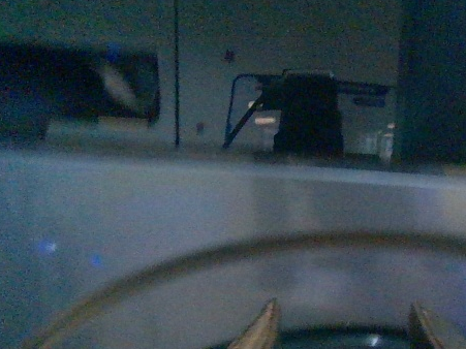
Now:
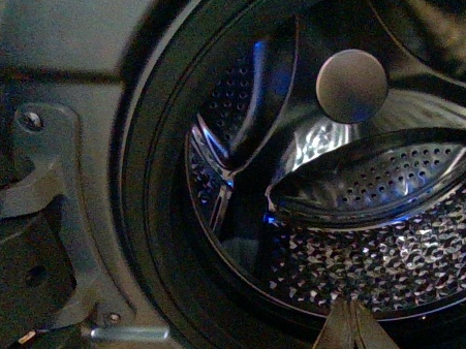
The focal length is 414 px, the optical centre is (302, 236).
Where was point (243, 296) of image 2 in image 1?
out of view
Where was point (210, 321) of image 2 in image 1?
out of view
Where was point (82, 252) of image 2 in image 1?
out of view
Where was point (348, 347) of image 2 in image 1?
on the gripper
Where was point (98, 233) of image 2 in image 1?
out of view
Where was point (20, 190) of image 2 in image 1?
out of view
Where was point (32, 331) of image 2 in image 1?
out of view
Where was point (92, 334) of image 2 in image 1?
out of view
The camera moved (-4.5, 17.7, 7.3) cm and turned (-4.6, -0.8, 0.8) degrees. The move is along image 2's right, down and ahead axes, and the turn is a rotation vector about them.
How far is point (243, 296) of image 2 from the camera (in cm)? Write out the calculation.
Match in image 1: out of view, so can't triangulate
Depth by eye ≈ 36.8 cm
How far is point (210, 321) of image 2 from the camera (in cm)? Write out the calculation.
Match in image 1: out of view, so can't triangulate
Depth by eye ≈ 29.6 cm
